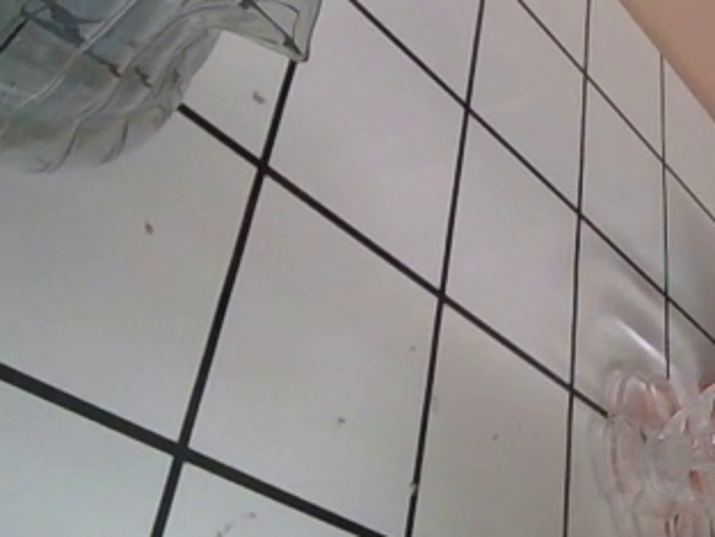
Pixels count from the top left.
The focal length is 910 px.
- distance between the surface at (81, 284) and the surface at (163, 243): 3.1 centimetres
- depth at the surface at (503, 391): 38.5 centimetres
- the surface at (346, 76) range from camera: 35.5 centimetres
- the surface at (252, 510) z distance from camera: 27.6 centimetres
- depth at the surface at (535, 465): 39.2 centimetres
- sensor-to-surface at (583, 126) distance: 50.6 centimetres
